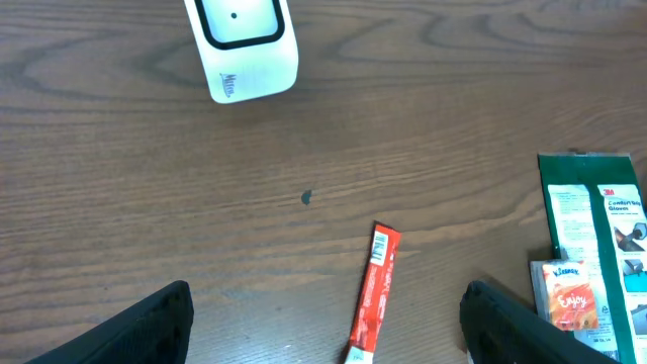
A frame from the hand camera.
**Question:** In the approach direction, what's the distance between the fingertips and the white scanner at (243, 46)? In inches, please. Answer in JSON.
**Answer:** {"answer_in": 9.6}

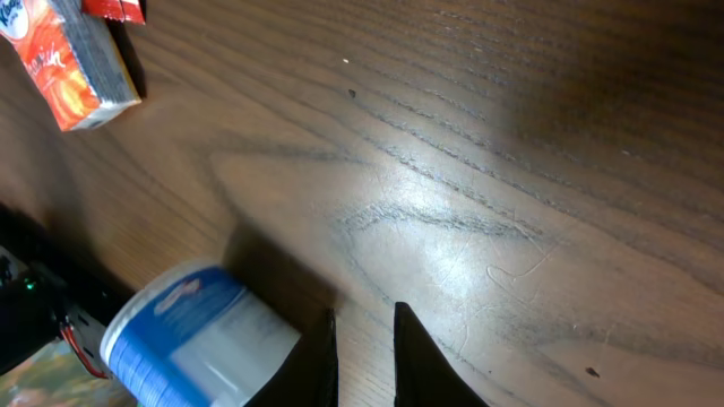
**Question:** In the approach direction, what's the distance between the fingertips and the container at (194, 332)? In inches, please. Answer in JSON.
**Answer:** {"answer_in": 2.8}

